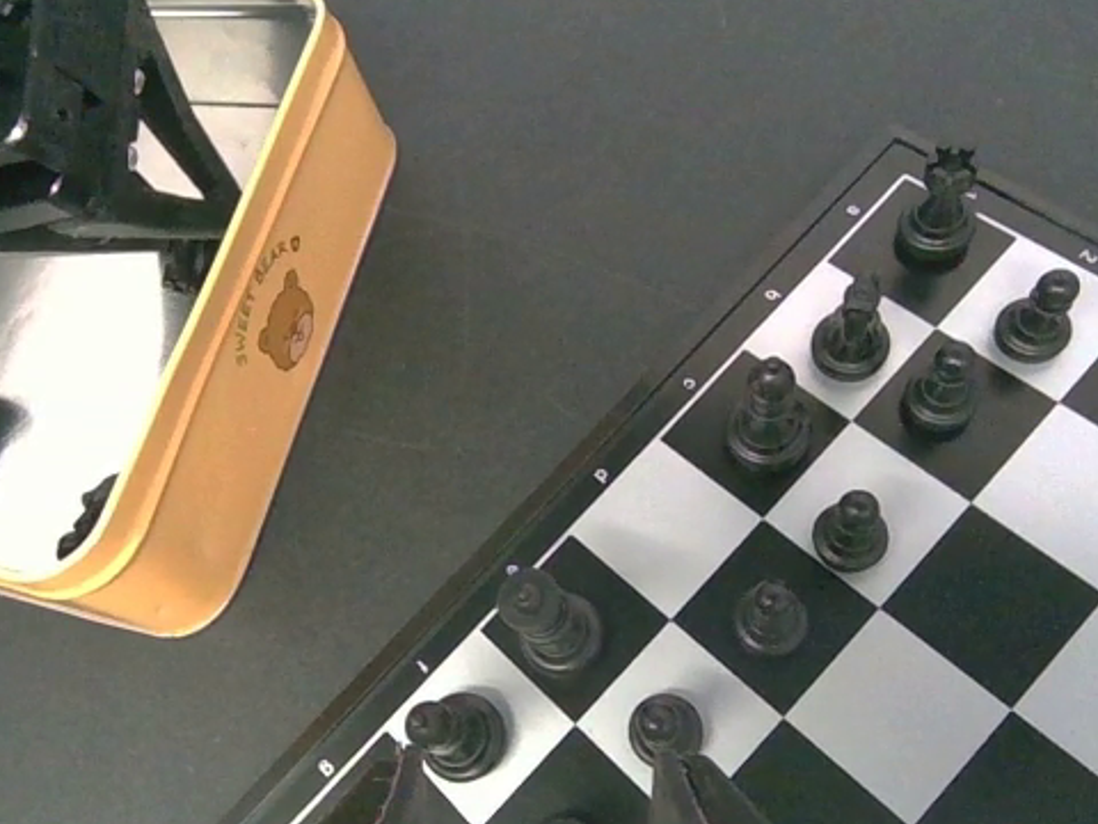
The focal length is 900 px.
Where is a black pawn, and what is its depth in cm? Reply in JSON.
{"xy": [1032, 330], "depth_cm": 19.7}
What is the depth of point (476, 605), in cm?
21.3
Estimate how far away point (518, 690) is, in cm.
20.3
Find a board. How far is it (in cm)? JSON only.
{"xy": [1003, 742], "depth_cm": 17.7}
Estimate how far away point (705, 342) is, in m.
0.224
